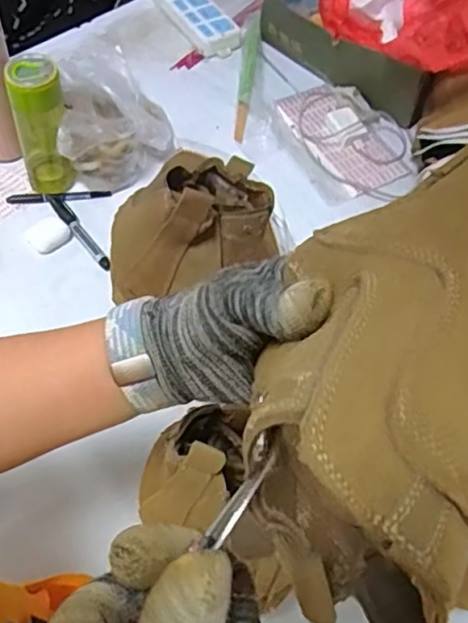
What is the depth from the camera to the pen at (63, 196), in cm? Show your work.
Edges: (5, 200), (112, 193)
Real size across the view ≈ 14.9 cm
Apparent size = √((112 − 5)² + (200 − 193)²) = 107 px
Focal length ≈ 610 px
Distance from the camera = focal length × real size ÷ apparent size = 610 × 14.9 ÷ 107 = 84.9 cm
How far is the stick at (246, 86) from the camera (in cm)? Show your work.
Edges: (256, 12), (237, 143)
Real size across the view ≈ 21.9 cm
Apparent size = √((256 − 237)² + (143 − 12)²) = 132 px
Distance from the camera = focal length × real size ÷ apparent size = 610 × 21.9 ÷ 132 = 101.2 cm
